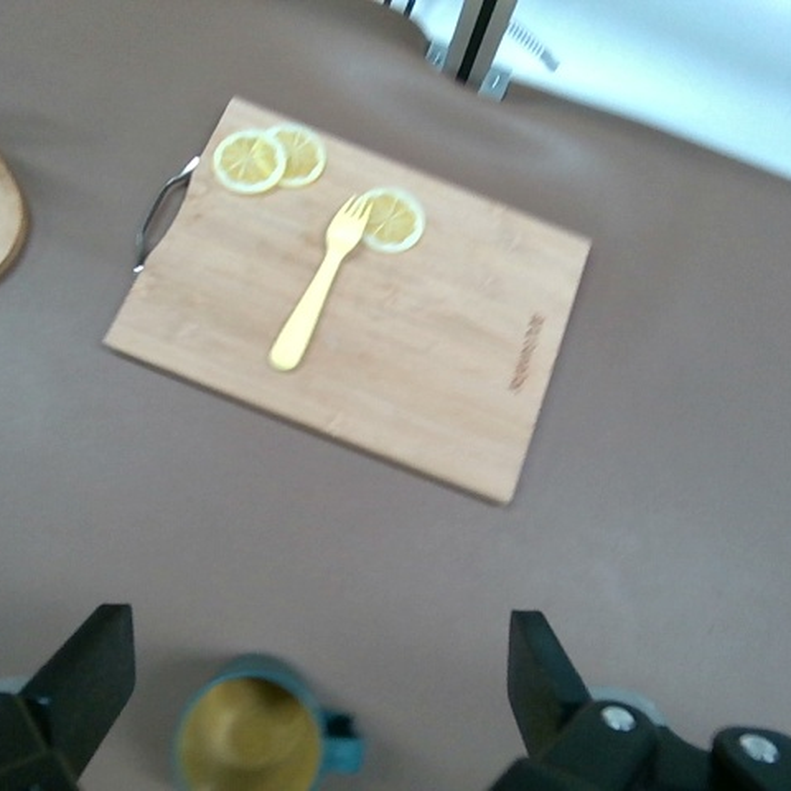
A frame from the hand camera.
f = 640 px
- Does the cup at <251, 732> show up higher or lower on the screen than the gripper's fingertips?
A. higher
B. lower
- B
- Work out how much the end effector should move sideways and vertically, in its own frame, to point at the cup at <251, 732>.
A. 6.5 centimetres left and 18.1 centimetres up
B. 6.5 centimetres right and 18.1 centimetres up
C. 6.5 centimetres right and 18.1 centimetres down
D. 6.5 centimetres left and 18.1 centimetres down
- D
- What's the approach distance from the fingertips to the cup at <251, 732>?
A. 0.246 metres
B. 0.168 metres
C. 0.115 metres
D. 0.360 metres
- A
